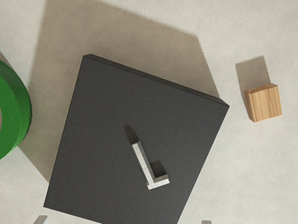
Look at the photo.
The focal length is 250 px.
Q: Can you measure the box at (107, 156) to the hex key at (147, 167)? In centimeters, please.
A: 3.7cm
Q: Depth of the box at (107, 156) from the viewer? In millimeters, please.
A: 227mm
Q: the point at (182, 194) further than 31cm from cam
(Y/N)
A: N
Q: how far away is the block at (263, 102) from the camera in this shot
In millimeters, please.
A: 230mm
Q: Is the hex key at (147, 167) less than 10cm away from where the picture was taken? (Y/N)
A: N
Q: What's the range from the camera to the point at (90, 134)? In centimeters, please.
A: 22.1cm
